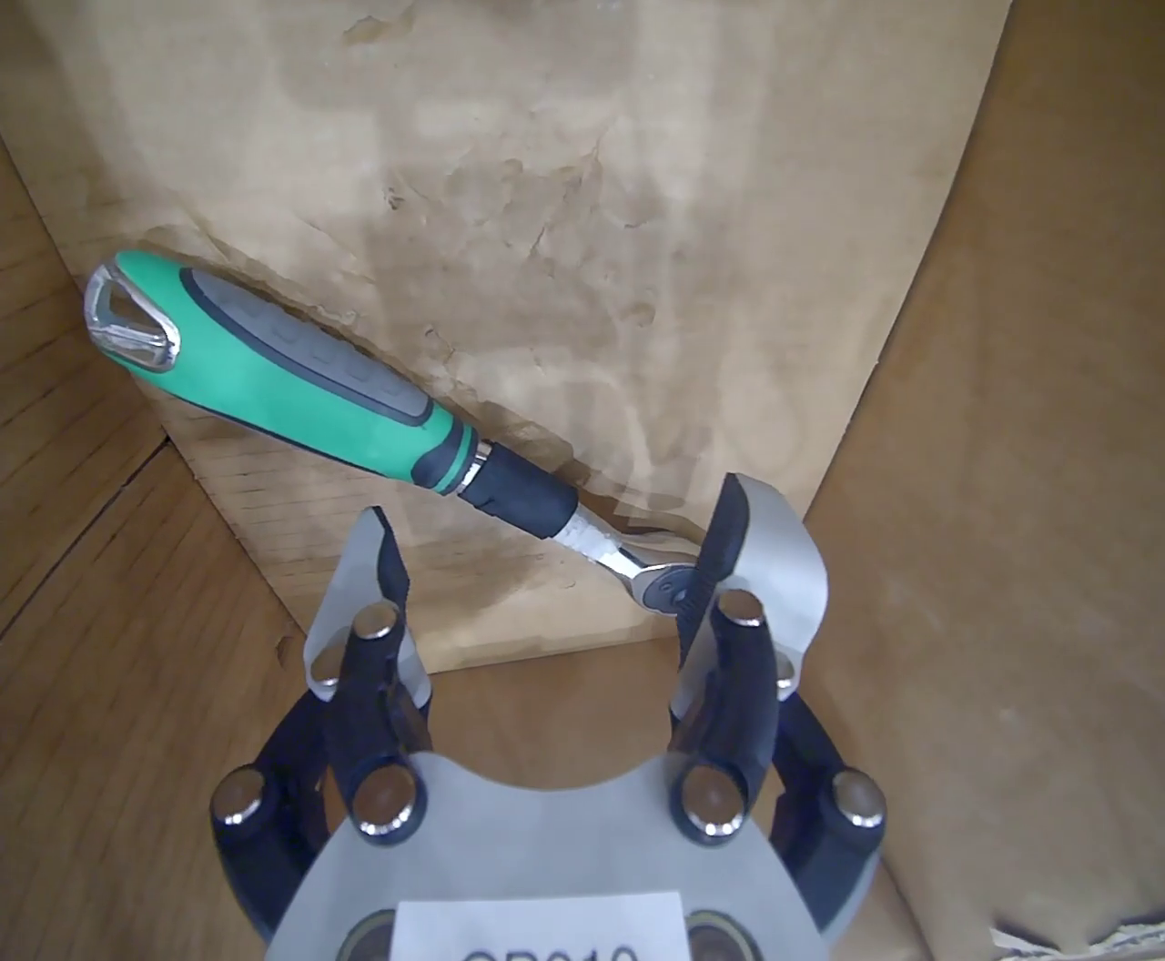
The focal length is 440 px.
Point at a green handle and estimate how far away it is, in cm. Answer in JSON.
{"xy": [228, 351], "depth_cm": 9.1}
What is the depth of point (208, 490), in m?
0.135
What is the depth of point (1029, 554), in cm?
11.2
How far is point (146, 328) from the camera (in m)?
0.086
